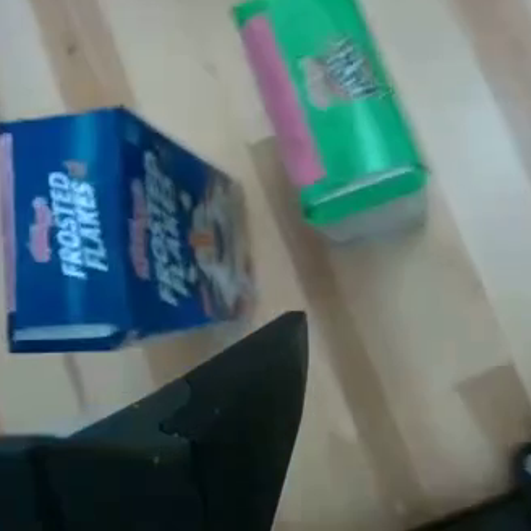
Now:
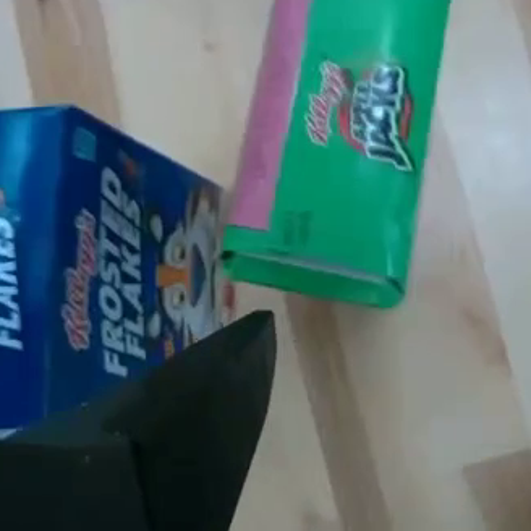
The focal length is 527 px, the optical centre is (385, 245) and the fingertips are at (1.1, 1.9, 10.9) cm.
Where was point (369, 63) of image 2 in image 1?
[327, 46]
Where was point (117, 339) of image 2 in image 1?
[167, 277]
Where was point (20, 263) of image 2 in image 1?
[100, 212]
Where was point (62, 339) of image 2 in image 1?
[131, 270]
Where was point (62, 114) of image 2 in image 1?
[115, 111]
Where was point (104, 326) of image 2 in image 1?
[157, 266]
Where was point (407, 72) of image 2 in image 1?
[351, 39]
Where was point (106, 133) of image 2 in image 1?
[143, 127]
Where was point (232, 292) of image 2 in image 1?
[249, 262]
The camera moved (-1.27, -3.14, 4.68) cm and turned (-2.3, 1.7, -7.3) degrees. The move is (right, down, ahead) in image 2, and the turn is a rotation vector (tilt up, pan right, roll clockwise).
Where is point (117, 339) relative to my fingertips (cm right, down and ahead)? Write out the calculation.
In image 1: (167, 277)
Lens distortion: small
Without the rotation = (167, 277) rotated by (2.3, -1.7, 7.3) degrees = (148, 227)
Parallax in y = 227 - 339 = -112 px
Pixels from centre = 227 - 245 = -18 px
Depth = (focal length * move down - pixels from centre * move ahead) / parallax = (527 * (-3.14) - (-18) * 4.68) / (-112) = (-1654.78 - (-84.24)) / (-112) = -1570.54 / (-112) = 14.0 cm
Right of the camera = (x - centre x) * depth / focal length = (117 - 385) * 14.0 / 527 = -7.1 cm
Down from the camera = (y - centre y) * depth / focal length = (339 - 245) * 14.0 / 527 = 2.5 cm
From the fingertips = (right, down, depth) - fingertips = (-7.1, 2.5, 14.0) - (1.1, 1.9, 10.9) = (-8.2, 0.6, 3.1) cm
Between the fingers? no
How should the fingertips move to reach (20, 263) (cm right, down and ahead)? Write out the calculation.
In image 1: (100, 212)
Lens distortion: small
Without the rotation = (100, 212) rotated by (2.3, -1.7, 7.3) degrees = (86, 152)
Parallax in y = 152 - 263 = -111 px
Pixels from centre = 152 - 245 = -93 px
Depth = (focal length * move down - pixels from centre * move ahead) / parallax = (527 * (-3.14) - (-93) * 4.68) / (-111) = (-1654.78 - (-435.24)) / (-111) = -1219.54 / (-111) = 11.0 cm
Right of the camera = (x - centre x) * depth / focal length = (20 - 385) * 11.0 / 527 = -7.6 cm
Down from the camera = (y - centre y) * depth / focal length = (263 - 245) * 11.0 / 527 = 0.4 cm
From the fingertips = (right, down, depth) - fingertips = (-7.6, 0.4, 11.0) - (1.1, 1.9, 10.9) = (-8.7, -1.5, 0.1) cm
Between the fingers? no
